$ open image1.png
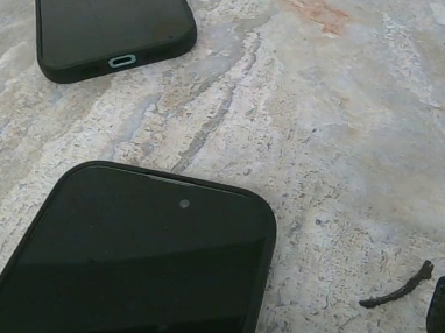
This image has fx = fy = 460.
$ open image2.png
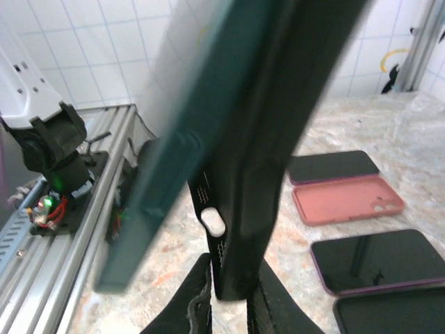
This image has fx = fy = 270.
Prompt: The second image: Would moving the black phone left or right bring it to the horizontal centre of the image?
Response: Left

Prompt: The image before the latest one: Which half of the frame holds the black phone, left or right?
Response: Left

